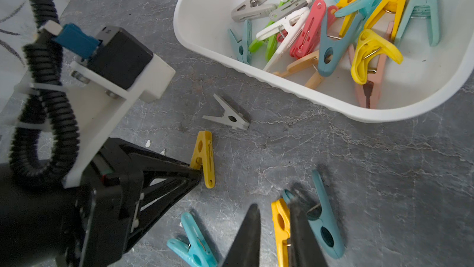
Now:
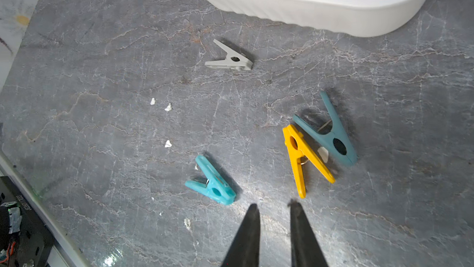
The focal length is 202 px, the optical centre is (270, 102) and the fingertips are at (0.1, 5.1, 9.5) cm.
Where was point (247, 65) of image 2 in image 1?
[244, 126]
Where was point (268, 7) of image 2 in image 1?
[268, 82]
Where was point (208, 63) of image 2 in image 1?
[206, 117]
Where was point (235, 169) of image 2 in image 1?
[220, 235]
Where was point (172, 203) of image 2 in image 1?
[152, 260]
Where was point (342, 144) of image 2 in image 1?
[329, 235]
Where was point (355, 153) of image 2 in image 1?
[343, 246]
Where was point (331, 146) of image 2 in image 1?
[318, 234]
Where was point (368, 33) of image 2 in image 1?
[363, 120]
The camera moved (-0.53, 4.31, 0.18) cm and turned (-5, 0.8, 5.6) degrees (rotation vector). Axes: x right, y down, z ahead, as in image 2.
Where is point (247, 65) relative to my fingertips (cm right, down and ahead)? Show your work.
In image 1: (244, 126)
Lens distortion: small, but non-square pixels can throw off triangulation
Estimated depth ≈ 20.6 cm
Right of the camera ≈ -2.3 cm
Down from the camera ≈ -3.5 cm
Offset = (right, down, depth) - fingertips = (-2.3, -3.5, 20.6) - (0.1, 5.1, 9.5) = (-2.4, -8.6, 11.1) cm
Is that point where the fingertips would close? no
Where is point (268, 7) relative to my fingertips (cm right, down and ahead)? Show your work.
In image 1: (268, 82)
Lens distortion: small, but non-square pixels can throw off triangulation
Estimated depth ≈ 17.1 cm
Right of the camera ≈ -0.2 cm
Down from the camera ≈ -7.4 cm
Offset = (right, down, depth) - fingertips = (-0.2, -7.4, 17.1) - (0.1, 5.1, 9.5) = (-0.3, -12.5, 7.6) cm
Is that point where the fingertips would close? no
